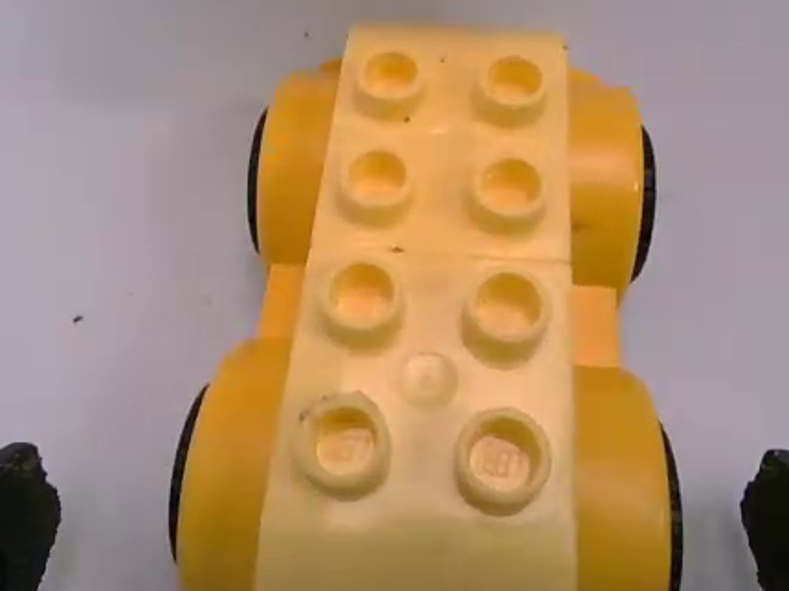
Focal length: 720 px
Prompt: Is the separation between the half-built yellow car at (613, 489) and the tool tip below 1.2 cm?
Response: Nope.

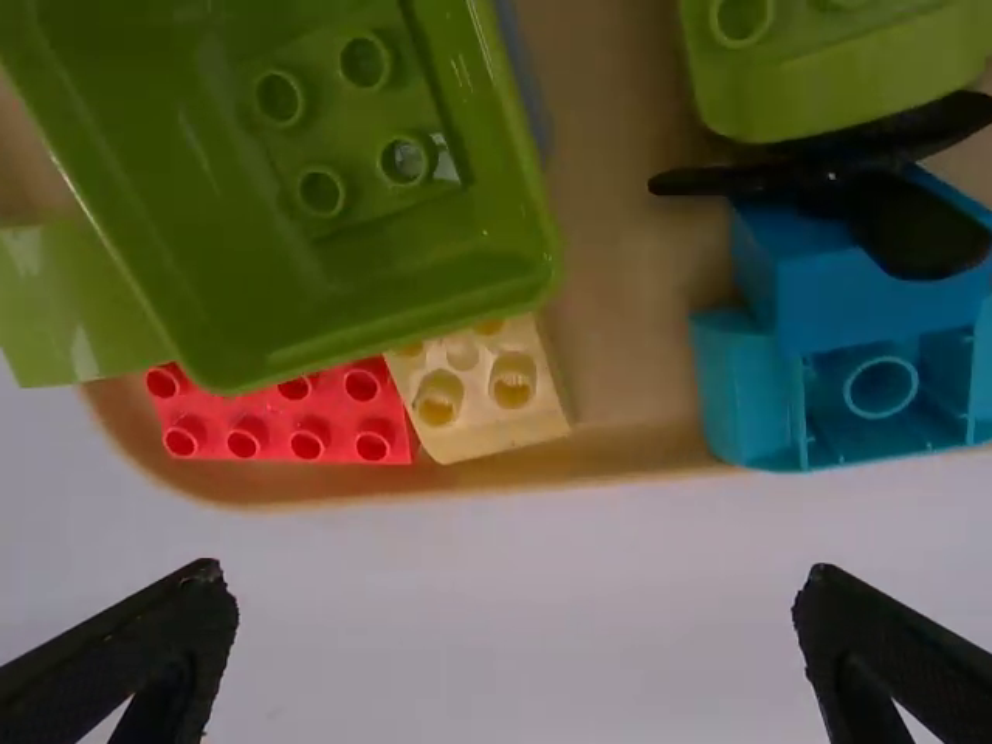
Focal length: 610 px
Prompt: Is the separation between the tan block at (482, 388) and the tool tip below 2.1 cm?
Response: Nope.

